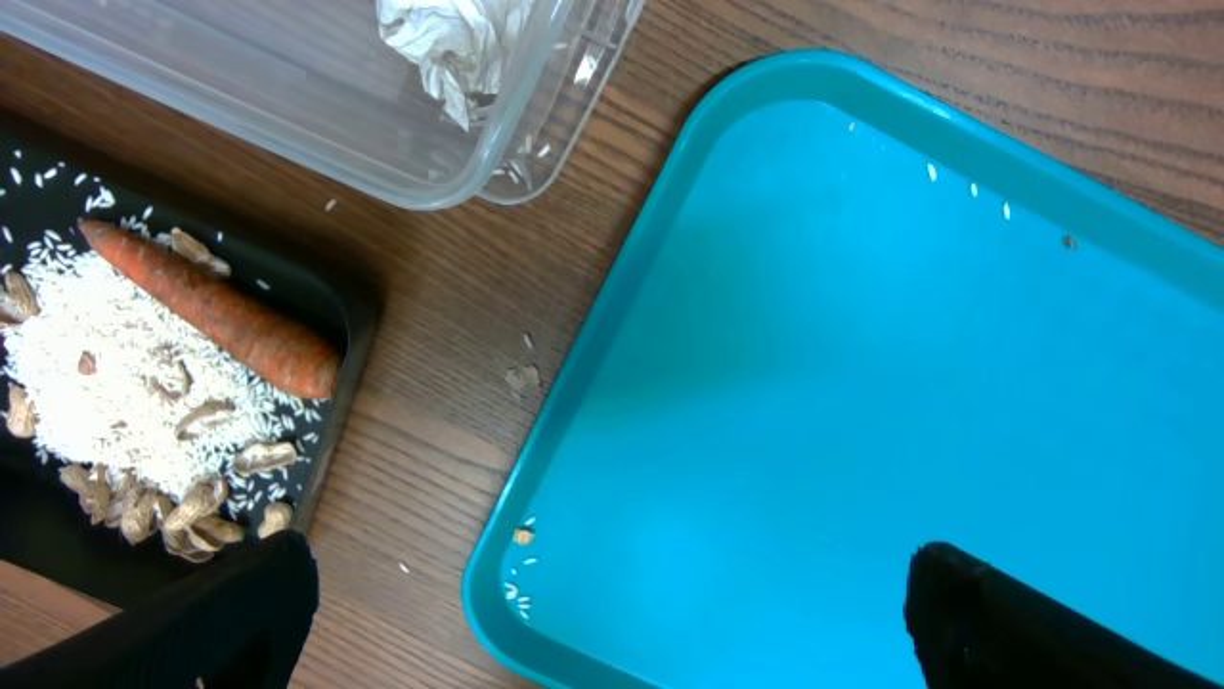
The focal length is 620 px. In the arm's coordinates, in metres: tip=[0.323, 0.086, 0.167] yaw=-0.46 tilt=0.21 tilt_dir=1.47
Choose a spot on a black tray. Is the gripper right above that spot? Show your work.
Black tray: pixel (79, 554)
Going straight down, the gripper lands at: (644, 320)
Error right in the image ≈ -0.277 m
Error up in the image ≈ -0.125 m
Image right, in the arm's axes = (cos(yaw), sin(yaw)) = (cos(-0.46), sin(-0.46)) = (0.896, -0.444)
Image up, in the arm's axes = (-sin(yaw), cos(yaw)) = (0.444, 0.896)
Move = error right × image right + error up × image up = -0.277 × (0.896, -0.444) + (-0.125) × (0.444, 0.896) = (-0.304, 0.011) m
Target = tip + move = (0.323, 0.086) + (-0.304, 0.011) = (0.019, 0.097) m
Distance to move = √((-0.304)² + 0.011²) = 0.304 m
Lined up (within 0.02 m)? 0.304 ≥ 0.02, so no
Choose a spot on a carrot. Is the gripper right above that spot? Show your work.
Carrot: pixel (264, 341)
Going straight down, the gripper lands at: (644, 320)
Error right in the image ≈ -0.153 m
Error up in the image ≈ -0.007 m
Image right, in the arm's axes = (cos(yaw), sin(yaw)) = (cos(-0.46), sin(-0.46)) = (0.896, -0.444)
Image up, in the arm's axes = (-sin(yaw), cos(yaw)) = (0.444, 0.896)
Move = error right × image right + error up × image up = -0.153 × (0.896, -0.444) + (-0.007) × (0.444, 0.896) = (-0.140, 0.062) m
Target = tip + move = (0.323, 0.086) + (-0.140, 0.062) = (0.183, 0.148) m
Distance to move = √((-0.140)² + 0.062²) = 0.153 m
Lined up (within 0.02 m)? 0.153 ≥ 0.02, so no
